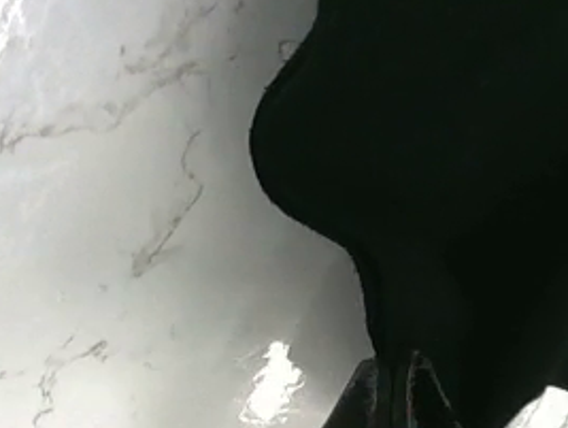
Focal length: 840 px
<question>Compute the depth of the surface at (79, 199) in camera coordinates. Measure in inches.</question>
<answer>6.1</answer>
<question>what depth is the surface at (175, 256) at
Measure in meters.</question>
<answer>0.160</answer>
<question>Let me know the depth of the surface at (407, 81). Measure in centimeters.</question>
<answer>15.6</answer>
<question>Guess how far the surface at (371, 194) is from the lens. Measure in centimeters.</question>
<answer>16.2</answer>
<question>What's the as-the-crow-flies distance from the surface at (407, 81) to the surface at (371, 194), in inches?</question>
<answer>0.9</answer>
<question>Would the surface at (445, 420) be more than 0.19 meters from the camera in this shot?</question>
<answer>nope</answer>
